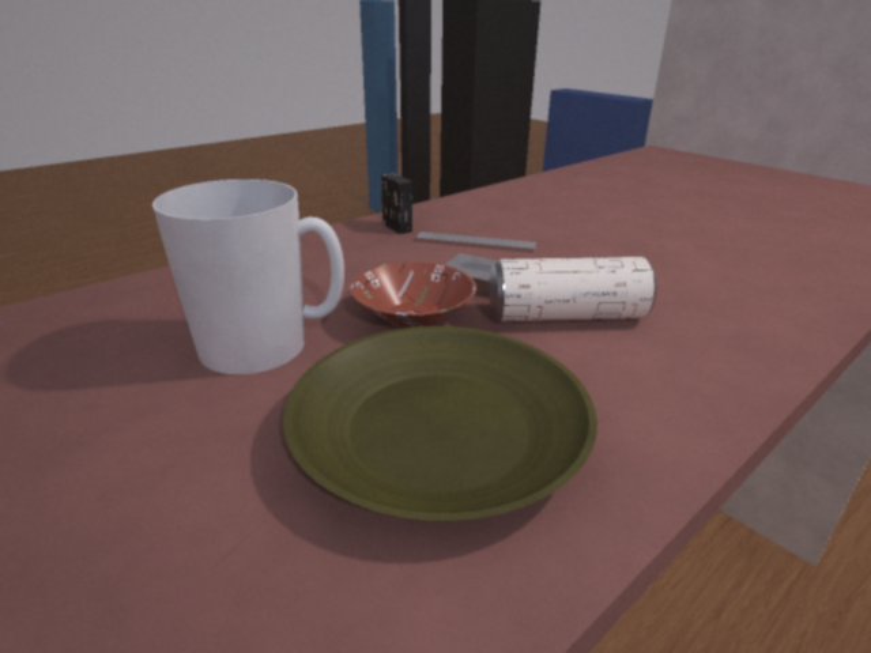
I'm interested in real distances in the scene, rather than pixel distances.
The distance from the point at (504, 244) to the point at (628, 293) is 20.3 cm.
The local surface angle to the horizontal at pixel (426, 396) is 0°.
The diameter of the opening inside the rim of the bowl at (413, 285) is 10.1 cm.
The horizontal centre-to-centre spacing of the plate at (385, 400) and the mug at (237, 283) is 18.1 cm.
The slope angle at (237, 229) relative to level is 88°.
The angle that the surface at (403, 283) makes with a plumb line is 46°.
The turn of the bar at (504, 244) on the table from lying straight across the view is 13°.
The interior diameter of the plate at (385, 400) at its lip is 18.2 cm.
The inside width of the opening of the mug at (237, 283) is 9.2 cm.
